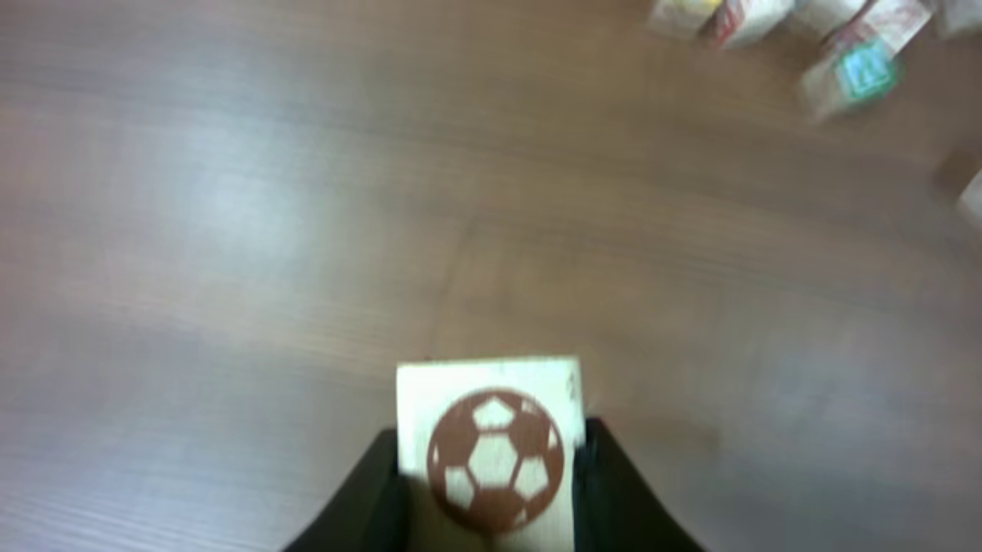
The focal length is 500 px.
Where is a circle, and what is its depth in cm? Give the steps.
Pixel: (496, 453)
Edges: (427, 460), (562, 460)
Size in pixels = 562 - 427 = 135 px
True size ≈ 2.2 cm
Distance = focal length * true size / size in pixels = 500 * 2.2 / 135 = 8.1 cm
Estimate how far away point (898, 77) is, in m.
0.313
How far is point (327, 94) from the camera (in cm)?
30.3
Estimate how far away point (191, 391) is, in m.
0.303
